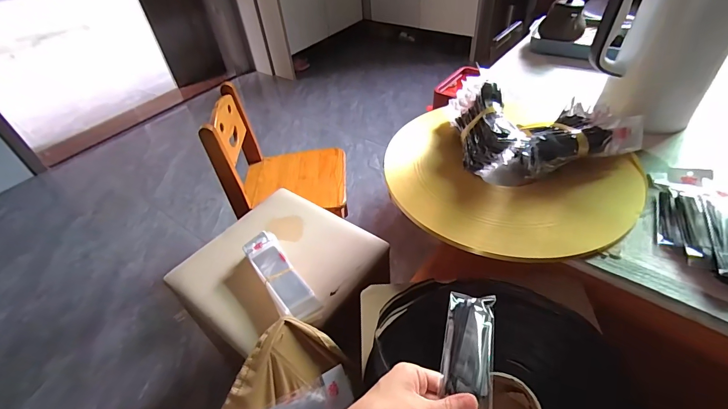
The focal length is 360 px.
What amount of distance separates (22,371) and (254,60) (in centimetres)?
194.7

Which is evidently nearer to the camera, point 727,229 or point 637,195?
point 727,229

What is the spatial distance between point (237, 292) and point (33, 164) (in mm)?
2255

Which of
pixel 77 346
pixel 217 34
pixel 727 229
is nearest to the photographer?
pixel 727 229

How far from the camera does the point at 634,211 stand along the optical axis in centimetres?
49.3

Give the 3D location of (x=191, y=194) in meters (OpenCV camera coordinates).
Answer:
(-0.700, -0.039, 1.476)

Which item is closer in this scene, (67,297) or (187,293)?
(187,293)

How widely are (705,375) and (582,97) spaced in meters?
0.50

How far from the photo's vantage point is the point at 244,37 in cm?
229.4

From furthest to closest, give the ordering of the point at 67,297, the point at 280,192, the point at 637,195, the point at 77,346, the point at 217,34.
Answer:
the point at 217,34 → the point at 67,297 → the point at 77,346 → the point at 280,192 → the point at 637,195

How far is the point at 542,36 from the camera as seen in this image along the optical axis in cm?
89.0

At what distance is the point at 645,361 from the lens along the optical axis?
0.50 meters

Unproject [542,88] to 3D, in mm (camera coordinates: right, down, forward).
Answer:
(376, -246, 767)

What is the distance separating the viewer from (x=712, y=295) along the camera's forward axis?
407mm

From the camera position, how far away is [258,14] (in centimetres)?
208.0

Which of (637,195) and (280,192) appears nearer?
(637,195)

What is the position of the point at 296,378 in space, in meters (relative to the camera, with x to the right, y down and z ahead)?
(-0.086, 0.221, 0.458)

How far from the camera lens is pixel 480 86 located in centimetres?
58.9

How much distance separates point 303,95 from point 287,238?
150.3cm

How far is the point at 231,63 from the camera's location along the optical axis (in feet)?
7.72

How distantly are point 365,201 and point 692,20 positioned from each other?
39.02 inches

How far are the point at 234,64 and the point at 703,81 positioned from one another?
2.31m

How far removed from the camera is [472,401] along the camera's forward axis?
30.7cm
